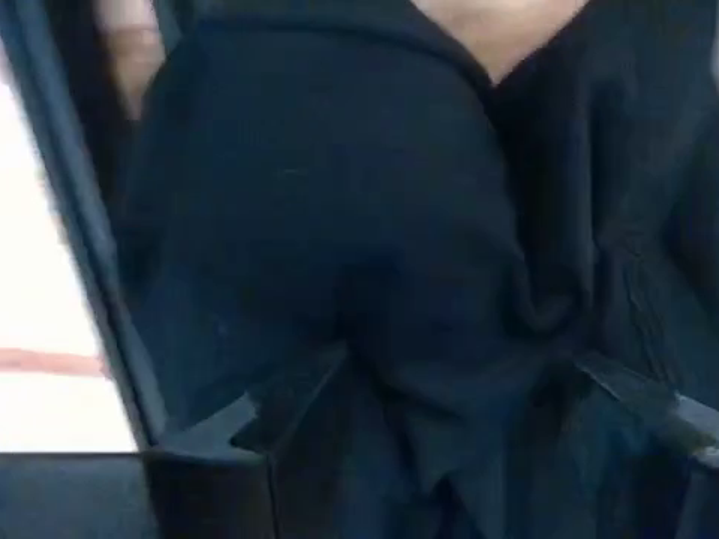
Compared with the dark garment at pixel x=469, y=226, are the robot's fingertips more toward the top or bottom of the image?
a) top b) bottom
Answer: b
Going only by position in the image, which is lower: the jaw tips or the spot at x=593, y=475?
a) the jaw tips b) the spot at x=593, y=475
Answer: b
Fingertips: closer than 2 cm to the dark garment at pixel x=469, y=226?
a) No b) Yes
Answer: a
